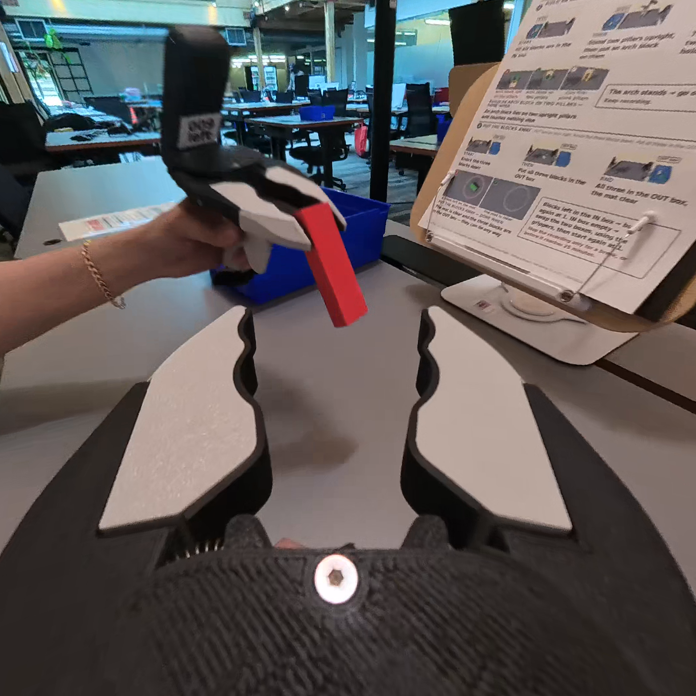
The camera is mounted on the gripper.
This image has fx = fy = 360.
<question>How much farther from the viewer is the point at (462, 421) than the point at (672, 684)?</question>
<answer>3.4 cm.</answer>
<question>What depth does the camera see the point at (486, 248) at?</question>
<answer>42.0 cm.</answer>
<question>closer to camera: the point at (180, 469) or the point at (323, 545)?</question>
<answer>The point at (180, 469).</answer>
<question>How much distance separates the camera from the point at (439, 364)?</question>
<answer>9.8 cm.</answer>
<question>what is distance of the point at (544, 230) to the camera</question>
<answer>37.8 cm.</answer>
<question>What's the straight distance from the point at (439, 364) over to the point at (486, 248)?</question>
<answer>37.0 cm.</answer>
